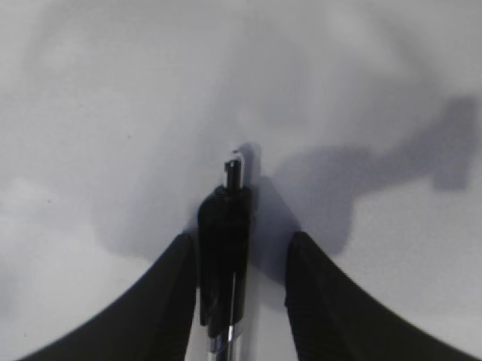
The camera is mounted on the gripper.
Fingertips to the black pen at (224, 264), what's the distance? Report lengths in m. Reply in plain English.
Measured at the fingertips, my distance to the black pen at (224, 264) is 0.012 meters.
